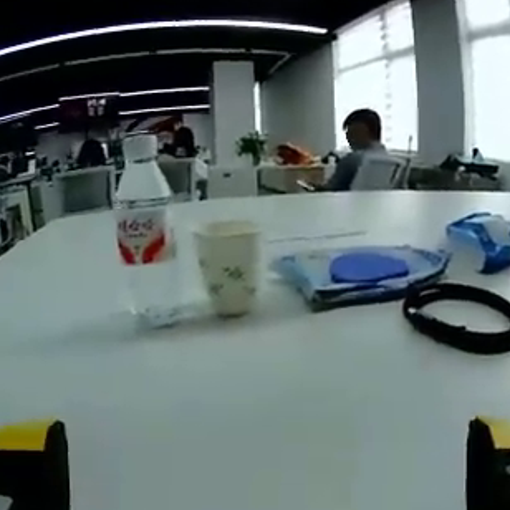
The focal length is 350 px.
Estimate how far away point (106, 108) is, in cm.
320.7
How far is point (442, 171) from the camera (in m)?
2.515
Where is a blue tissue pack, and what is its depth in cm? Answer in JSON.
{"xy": [485, 232], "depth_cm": 45.4}
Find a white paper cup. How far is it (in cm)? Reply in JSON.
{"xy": [227, 244], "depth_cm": 31.1}
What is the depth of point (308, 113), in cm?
567.0
